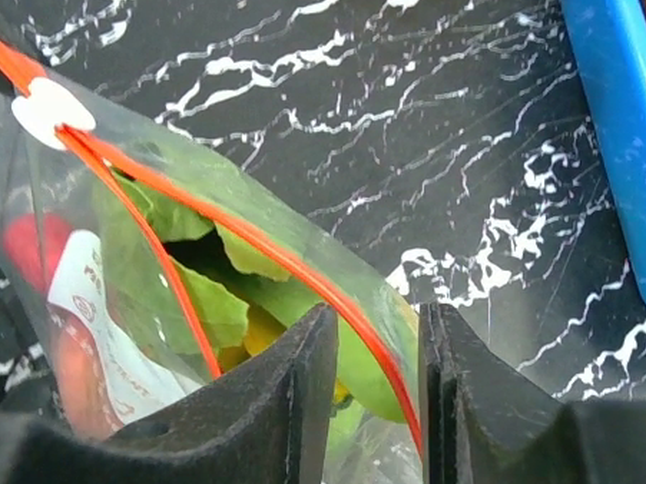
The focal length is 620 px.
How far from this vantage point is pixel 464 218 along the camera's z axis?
0.43 m

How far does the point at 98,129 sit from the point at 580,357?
332 mm

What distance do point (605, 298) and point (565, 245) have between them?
4.5 centimetres

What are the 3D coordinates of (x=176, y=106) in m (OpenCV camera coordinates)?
(-0.105, -0.100, 0.477)

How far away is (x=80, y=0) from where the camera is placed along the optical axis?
1.710 ft

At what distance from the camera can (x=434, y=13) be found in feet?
1.65

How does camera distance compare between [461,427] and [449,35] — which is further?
[449,35]

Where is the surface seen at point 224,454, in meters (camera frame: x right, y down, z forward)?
(-0.009, 0.021, 0.062)

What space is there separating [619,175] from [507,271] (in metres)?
0.10

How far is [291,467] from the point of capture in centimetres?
9.3

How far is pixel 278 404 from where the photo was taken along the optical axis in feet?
0.29

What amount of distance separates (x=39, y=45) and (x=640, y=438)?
55.2 cm

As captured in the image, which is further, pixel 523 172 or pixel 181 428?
pixel 523 172

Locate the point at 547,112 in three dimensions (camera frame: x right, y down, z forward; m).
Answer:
(0.174, -0.100, 0.460)

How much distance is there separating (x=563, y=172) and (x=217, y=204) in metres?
0.35

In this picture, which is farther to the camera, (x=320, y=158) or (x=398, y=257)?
(x=320, y=158)

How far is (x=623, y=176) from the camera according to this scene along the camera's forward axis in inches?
15.23

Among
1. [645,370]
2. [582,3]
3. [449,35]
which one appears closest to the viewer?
[645,370]

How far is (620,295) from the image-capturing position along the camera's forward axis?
39.9 cm

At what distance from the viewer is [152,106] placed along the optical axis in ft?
1.57

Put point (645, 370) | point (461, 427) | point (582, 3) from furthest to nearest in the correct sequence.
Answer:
1. point (582, 3)
2. point (645, 370)
3. point (461, 427)

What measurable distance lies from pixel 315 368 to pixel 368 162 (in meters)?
0.35

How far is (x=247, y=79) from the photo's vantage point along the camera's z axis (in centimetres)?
48.4
